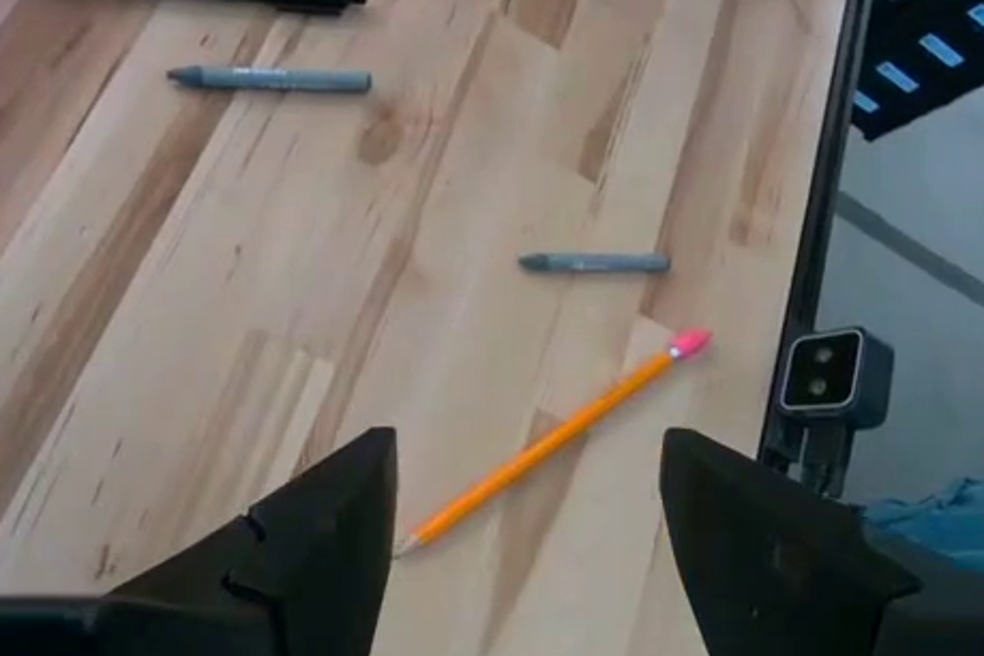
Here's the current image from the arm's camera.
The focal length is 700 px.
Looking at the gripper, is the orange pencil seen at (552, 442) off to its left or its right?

right

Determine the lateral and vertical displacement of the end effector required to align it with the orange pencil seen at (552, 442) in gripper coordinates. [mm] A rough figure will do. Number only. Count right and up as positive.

(24, -99)

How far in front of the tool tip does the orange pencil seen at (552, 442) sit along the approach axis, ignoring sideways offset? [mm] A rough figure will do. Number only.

193

